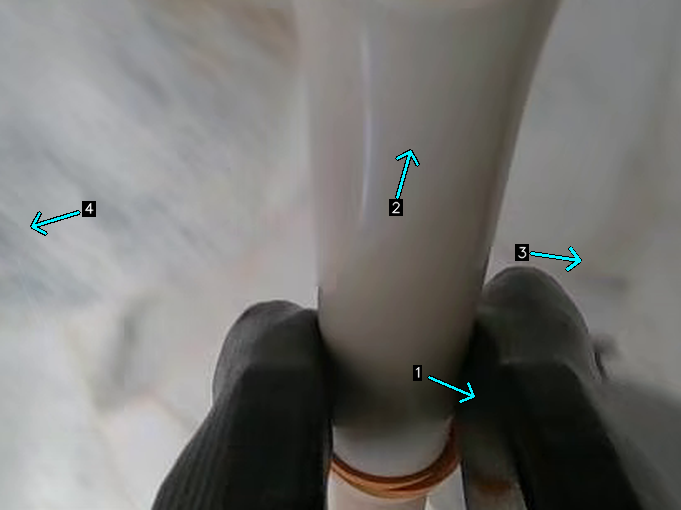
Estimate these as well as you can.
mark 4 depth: 59.6 centimetres
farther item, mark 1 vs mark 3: Mark 3
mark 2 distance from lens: 6.5 centimetres
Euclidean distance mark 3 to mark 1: 53.8 centimetres
